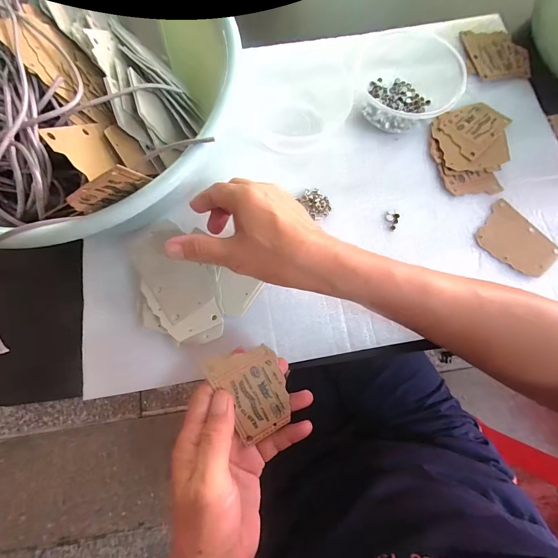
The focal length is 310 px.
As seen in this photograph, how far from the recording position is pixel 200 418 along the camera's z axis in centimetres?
23.7

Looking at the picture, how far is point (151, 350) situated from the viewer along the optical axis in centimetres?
29.1

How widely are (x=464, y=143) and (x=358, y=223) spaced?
0.493ft

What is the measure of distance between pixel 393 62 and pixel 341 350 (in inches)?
13.16

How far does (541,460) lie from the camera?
0.77m

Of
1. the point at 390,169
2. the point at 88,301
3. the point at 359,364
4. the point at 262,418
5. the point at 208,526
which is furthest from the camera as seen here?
the point at 359,364

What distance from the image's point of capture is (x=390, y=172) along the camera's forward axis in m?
0.34

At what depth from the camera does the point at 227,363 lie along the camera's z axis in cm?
25.3

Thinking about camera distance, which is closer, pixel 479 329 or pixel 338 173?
pixel 479 329

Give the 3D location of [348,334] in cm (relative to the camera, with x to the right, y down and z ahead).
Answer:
(6.5, 5.1, 29.2)

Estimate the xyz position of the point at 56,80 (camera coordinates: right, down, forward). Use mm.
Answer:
(-178, -158, 250)

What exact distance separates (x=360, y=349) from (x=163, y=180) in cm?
21.8

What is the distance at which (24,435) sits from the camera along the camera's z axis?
37.31 inches

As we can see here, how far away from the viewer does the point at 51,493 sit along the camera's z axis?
0.92 m

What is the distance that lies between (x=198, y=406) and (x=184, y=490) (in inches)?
2.15

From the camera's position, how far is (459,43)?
38.4 centimetres

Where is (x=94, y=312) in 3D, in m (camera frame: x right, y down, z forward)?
(-0.178, 0.033, 0.302)

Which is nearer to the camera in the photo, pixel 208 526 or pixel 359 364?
pixel 208 526

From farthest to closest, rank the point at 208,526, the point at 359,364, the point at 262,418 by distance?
the point at 359,364
the point at 262,418
the point at 208,526

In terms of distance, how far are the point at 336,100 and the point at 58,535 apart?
4.207ft

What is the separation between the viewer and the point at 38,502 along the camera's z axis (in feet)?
2.98

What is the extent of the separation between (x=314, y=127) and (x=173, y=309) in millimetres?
250

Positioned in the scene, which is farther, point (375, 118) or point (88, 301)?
point (375, 118)
